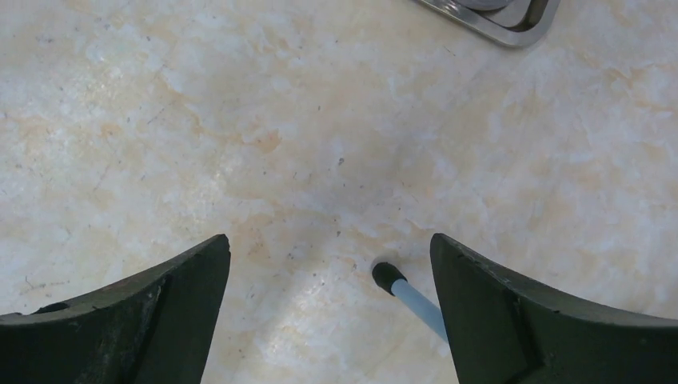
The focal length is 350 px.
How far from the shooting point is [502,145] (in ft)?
0.965

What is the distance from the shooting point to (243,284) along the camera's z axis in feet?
0.868

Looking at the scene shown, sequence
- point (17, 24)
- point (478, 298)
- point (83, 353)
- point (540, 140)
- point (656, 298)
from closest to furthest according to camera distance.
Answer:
1. point (83, 353)
2. point (478, 298)
3. point (17, 24)
4. point (540, 140)
5. point (656, 298)

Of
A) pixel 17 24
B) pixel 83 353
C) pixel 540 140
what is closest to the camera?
pixel 83 353

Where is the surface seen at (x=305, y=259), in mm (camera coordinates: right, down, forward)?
(-26, 51, 271)

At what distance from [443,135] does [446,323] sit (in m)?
0.190

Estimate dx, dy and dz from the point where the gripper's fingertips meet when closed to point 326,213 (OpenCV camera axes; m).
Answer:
(-0.006, -0.006, 0.124)

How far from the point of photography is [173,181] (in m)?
0.255

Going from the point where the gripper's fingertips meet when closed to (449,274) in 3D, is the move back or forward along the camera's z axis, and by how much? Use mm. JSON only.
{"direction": "back", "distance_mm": 24}

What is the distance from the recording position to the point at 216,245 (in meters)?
0.129

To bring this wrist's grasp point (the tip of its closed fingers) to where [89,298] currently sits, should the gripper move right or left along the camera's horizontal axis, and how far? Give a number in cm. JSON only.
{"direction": "left", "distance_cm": 5.4}

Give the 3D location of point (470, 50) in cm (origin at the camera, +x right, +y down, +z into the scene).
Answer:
(11.0, -12.1, 28.7)

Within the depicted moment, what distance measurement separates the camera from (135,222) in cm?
25.2

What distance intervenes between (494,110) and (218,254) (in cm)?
25.7

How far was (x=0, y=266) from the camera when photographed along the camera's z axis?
9.41 inches

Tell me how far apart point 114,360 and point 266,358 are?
22.1 cm

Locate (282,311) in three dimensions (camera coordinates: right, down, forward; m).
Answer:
(-0.044, 0.092, 0.270)

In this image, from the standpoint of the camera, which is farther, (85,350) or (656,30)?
(656,30)

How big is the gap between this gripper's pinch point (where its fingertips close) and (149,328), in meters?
0.079

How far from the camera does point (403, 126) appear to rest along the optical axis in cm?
28.0

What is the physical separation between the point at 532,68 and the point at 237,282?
304 mm

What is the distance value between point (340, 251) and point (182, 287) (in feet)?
0.597

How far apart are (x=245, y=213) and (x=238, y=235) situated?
0.059ft

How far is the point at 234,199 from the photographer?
0.860 feet

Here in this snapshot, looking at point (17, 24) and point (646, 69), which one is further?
point (646, 69)

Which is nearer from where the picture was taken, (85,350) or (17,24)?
(85,350)

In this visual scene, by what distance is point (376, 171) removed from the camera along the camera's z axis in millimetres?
278
